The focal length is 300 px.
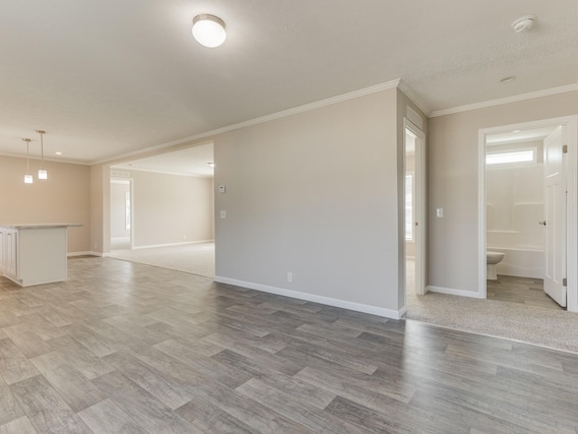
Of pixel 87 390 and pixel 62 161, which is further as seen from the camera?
pixel 62 161

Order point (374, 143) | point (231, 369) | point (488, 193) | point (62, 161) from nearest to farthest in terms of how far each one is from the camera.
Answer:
point (231, 369) < point (374, 143) < point (488, 193) < point (62, 161)

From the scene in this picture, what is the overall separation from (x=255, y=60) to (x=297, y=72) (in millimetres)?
456

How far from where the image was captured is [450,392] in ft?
6.37

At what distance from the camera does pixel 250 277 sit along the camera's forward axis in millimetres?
4587

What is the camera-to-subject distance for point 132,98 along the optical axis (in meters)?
3.62

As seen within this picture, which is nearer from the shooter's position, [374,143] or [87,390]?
[87,390]

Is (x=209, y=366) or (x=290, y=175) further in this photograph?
(x=290, y=175)

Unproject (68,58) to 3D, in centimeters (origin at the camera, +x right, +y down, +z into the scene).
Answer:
(-199, -143, 268)

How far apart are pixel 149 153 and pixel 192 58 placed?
4.42 m

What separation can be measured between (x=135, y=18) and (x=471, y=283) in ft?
15.1

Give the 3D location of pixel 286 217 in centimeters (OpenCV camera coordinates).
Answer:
(-3, 0, 415)

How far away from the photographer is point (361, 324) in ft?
10.1

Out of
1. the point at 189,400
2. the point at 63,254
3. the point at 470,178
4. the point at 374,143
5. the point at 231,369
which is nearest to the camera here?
the point at 189,400

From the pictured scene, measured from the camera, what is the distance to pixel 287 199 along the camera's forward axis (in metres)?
4.14

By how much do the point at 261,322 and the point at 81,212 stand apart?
7597mm

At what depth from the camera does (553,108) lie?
348cm

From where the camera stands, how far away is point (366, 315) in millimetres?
3360

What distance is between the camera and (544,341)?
8.75ft

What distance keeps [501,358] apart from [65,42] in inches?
170

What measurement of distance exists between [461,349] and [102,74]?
4.23 meters

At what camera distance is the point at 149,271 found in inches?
231

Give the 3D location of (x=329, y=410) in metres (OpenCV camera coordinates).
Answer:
(0.24, 1.14, 1.77)
